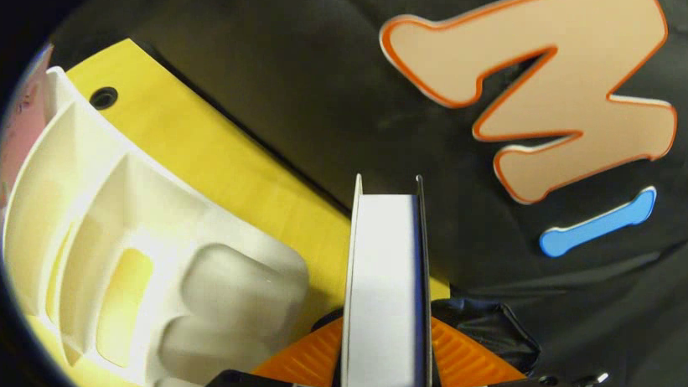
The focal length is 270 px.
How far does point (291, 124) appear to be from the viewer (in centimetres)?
31.6

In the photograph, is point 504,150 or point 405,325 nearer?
point 405,325

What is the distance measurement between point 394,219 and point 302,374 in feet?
0.305

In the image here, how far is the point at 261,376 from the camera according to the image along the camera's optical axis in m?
0.068

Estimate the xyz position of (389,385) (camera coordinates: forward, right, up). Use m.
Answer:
(0.075, 0.013, -0.081)

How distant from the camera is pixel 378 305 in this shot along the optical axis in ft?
0.332

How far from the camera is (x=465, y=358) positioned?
0.077 m

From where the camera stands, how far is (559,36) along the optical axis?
0.117 meters

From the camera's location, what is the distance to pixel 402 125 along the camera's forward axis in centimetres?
25.0

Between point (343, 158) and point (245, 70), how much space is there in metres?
0.175

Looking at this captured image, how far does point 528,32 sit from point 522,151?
134 mm

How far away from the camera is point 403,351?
0.278ft

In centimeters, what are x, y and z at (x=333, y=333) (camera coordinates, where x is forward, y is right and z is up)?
(11.2, -0.8, -7.6)

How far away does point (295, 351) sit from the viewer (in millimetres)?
95

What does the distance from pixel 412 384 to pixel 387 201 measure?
10.3 centimetres

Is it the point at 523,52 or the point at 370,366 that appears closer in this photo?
the point at 370,366

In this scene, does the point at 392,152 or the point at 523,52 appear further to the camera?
the point at 392,152
